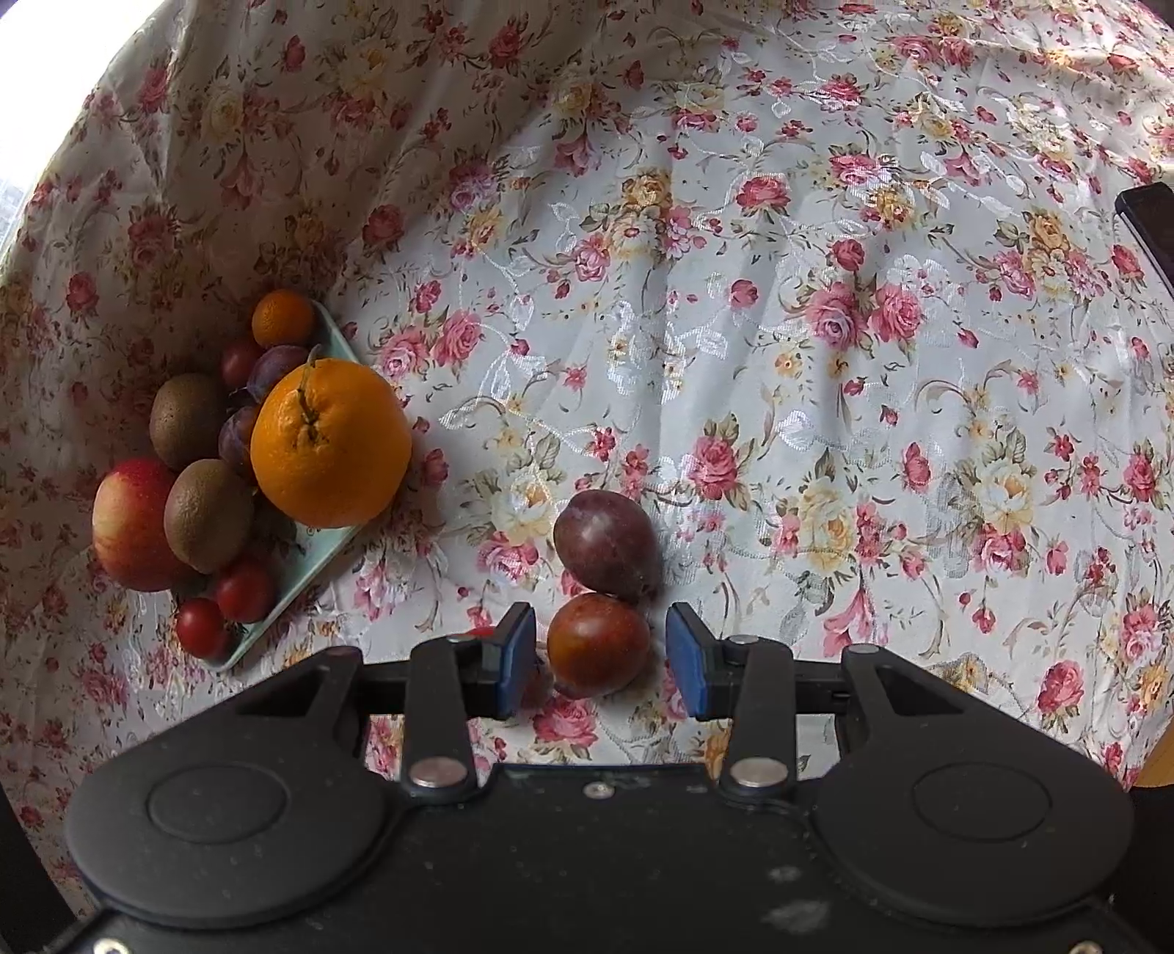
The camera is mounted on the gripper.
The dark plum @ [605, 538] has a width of 3.8 cm.
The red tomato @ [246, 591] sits 21.5 cm from the camera.
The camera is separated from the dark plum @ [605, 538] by 18.0 cm.
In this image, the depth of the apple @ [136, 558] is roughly 19.7 cm.
